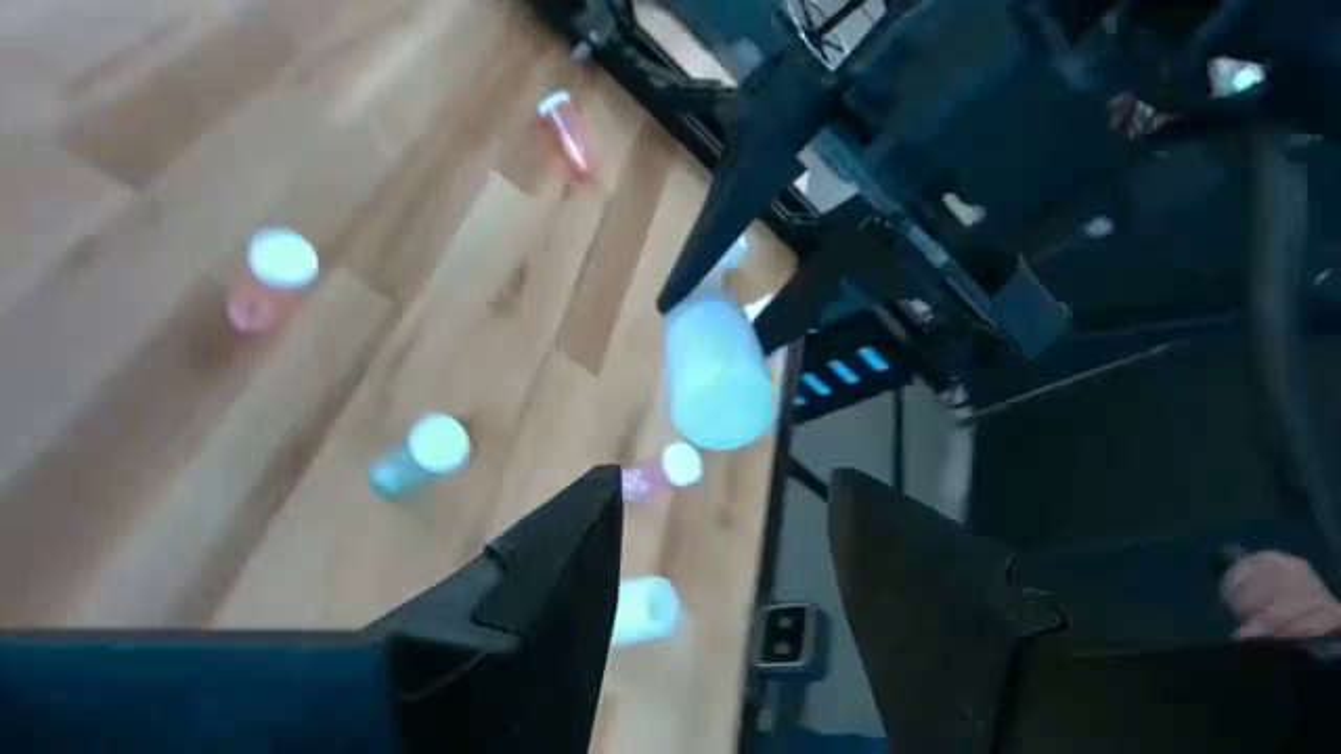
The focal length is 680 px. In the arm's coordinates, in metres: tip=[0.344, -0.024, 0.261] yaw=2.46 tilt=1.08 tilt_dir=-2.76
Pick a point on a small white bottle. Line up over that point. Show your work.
Small white bottle: pixel (430, 453)
Going straight down, the gripper lands at: (263, 669)
Error right in the picture ≈ 0.030 m
Error up in the picture ≈ 0.090 m
Picture right, in the arm's axes = (cos(yaw), sin(yaw)) = (cos(2.46), sin(2.46)) = (-0.777, 0.630)
Picture up, in the arm's axes = (-sin(yaw), cos(yaw)) = (-0.630, -0.777)
Move = error right × picture right + error up × picture up = 0.030 × (-0.777, 0.630) + 0.090 × (-0.630, -0.777) = (-0.080, -0.051) m
New position = tip + move = (0.344, -0.024) + (-0.080, -0.051) = (0.264, -0.075) m
Length of the move = √((-0.080)² + (-0.051)²) = 0.095 m
Lined up before moving (within 0.02 m)? 0.095 ≥ 0.02, so no
